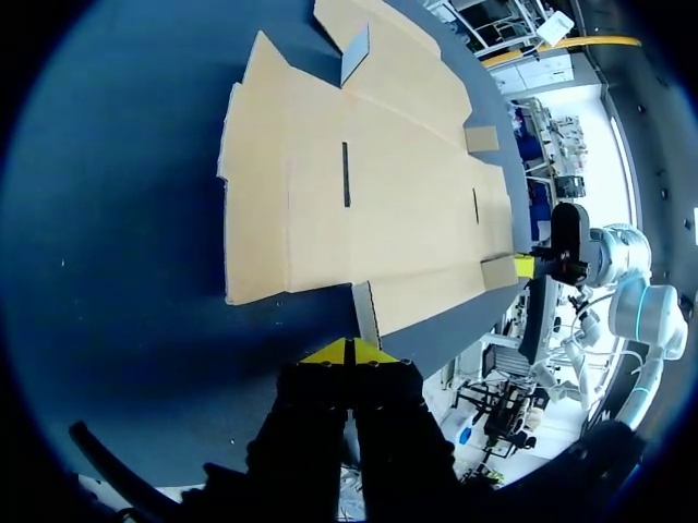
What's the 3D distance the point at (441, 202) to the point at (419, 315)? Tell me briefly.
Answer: The point at (441, 202) and the point at (419, 315) sit about 4.1in from each other.
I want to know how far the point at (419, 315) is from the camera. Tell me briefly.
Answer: Looking through the camera, the point at (419, 315) is about 6.9in away.
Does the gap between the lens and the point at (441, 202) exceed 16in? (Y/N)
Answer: N
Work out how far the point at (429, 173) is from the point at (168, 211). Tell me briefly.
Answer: The distance separating the point at (429, 173) and the point at (168, 211) is roughly 7.7in.
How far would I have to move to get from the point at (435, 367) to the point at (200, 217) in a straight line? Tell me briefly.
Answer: Between the point at (435, 367) and the point at (200, 217), the distance is 9.2in.
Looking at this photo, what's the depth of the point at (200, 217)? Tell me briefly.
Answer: The distance between the lens and the point at (200, 217) is 3.5in.
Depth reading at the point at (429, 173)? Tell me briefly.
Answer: Seen from the camera, the point at (429, 173) lies at a depth of 7.4in.
